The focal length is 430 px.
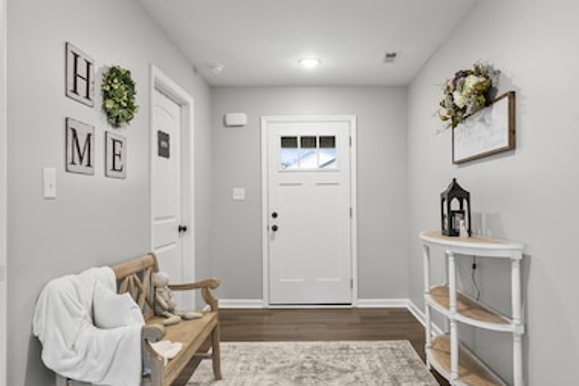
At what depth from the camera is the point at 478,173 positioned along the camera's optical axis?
8.78 ft

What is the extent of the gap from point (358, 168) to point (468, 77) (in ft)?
7.26

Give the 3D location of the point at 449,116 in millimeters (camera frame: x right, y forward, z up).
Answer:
(1041, 2741, 492)

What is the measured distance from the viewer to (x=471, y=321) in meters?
2.15

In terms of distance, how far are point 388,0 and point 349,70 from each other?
4.66 ft

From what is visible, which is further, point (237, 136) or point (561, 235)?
point (237, 136)

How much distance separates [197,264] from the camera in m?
4.11

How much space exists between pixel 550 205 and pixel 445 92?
1237 millimetres

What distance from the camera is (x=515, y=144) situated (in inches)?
86.2

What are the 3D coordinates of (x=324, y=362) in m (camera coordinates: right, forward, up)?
(0.26, 3.02, -1.20)

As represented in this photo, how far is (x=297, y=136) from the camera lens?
469cm

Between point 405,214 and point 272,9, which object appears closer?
point 272,9

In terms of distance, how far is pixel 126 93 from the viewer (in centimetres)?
242

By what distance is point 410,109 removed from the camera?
453 centimetres

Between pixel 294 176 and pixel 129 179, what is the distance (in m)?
2.29

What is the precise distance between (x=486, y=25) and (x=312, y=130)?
2338 mm

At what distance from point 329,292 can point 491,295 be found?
7.78 feet

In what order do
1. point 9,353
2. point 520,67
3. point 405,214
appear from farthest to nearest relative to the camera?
point 405,214
point 520,67
point 9,353

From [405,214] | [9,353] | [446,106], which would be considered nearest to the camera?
[9,353]

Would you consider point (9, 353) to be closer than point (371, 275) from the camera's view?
Yes

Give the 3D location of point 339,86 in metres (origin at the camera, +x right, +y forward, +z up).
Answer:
(0.56, 4.67, 1.16)

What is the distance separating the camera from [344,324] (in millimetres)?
3981

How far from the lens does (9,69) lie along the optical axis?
1603 millimetres
